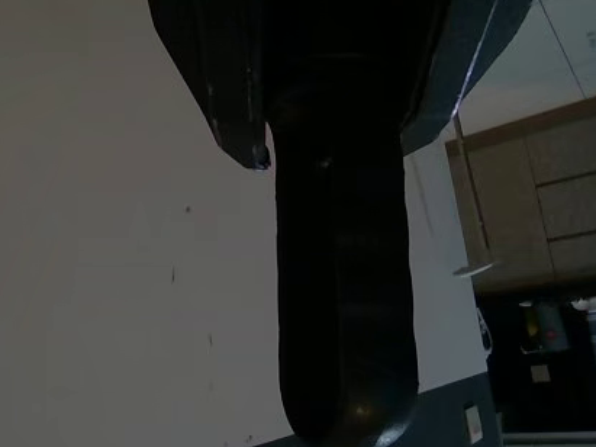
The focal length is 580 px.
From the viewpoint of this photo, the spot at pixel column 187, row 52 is 7cm away.
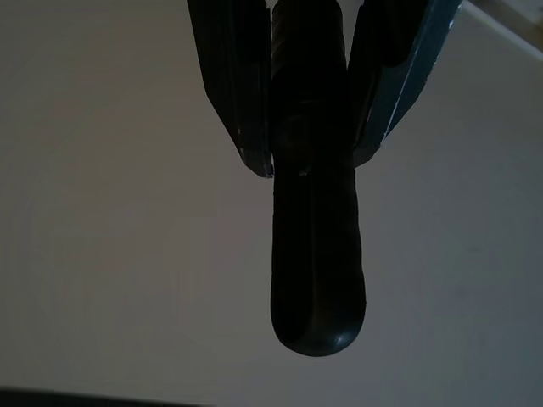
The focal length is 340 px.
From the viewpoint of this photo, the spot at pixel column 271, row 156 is 8cm away.
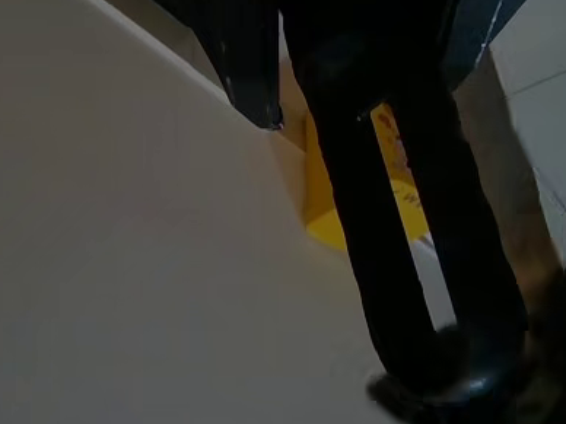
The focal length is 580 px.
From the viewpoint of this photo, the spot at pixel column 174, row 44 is 85cm away.
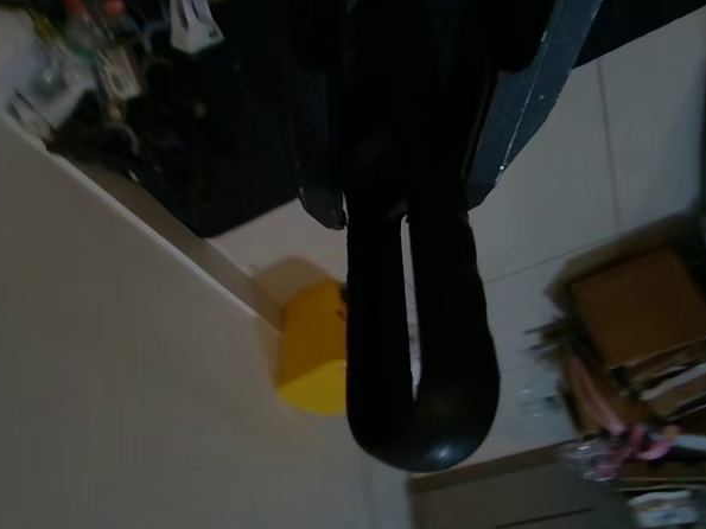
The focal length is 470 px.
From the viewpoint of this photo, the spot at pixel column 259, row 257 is 107cm away.
